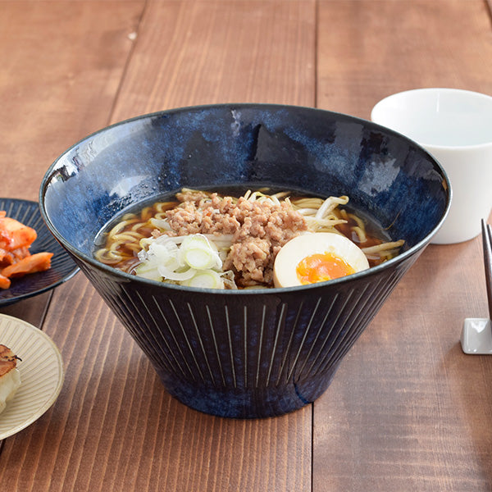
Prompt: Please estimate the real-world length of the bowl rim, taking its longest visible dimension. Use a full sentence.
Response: A ruler laid along the bowl rim would read about 192 mm.

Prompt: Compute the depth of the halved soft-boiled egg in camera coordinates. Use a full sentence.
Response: Measured from the camera, the halved soft-boiled egg is 566 mm away.

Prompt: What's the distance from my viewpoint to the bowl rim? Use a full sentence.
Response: Seen from the camera, the bowl rim lies at a depth of 477 mm.

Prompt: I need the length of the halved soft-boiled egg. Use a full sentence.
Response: Tip to tip, the halved soft-boiled egg measures about 48 mm.

